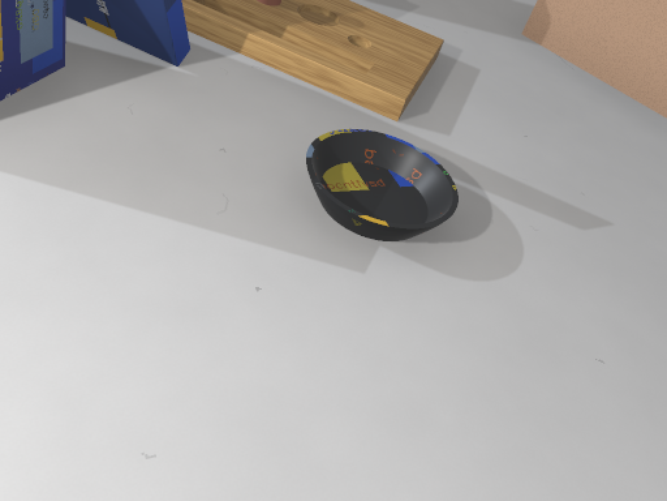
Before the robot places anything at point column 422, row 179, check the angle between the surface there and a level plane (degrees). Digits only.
58

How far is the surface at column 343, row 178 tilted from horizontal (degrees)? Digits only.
0

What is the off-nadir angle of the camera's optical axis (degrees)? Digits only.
50

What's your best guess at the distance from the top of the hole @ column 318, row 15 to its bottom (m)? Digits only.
0.004

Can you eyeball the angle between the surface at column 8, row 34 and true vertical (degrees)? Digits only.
0

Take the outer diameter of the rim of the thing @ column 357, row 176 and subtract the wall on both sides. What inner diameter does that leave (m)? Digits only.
0.066

